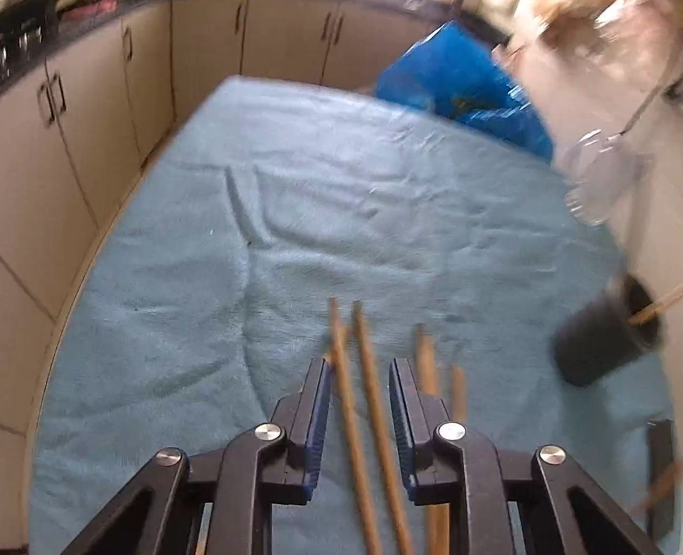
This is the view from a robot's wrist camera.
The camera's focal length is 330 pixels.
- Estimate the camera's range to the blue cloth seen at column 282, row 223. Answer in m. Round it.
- 0.30 m
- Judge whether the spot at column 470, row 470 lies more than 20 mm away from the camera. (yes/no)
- yes
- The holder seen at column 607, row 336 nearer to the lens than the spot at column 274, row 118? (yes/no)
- yes
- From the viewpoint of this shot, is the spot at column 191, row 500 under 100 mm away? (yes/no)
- yes
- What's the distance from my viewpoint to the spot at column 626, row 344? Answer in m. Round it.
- 0.19 m
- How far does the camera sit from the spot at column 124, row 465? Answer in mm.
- 156 mm
